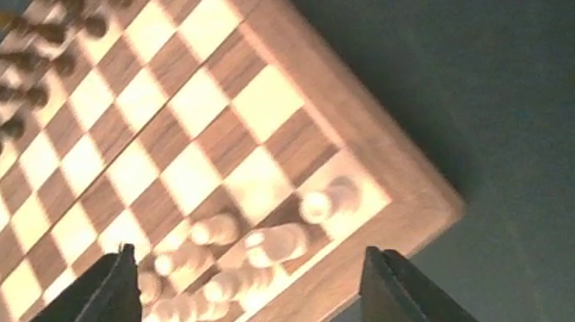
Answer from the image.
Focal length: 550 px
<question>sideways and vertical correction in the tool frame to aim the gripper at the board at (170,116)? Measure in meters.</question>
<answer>To line the gripper up with the board at (170,116) in its own frame, it should move 0.043 m left and 0.081 m down.</answer>
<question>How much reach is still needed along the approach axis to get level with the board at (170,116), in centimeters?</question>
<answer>About 20.6 cm along the axis.</answer>
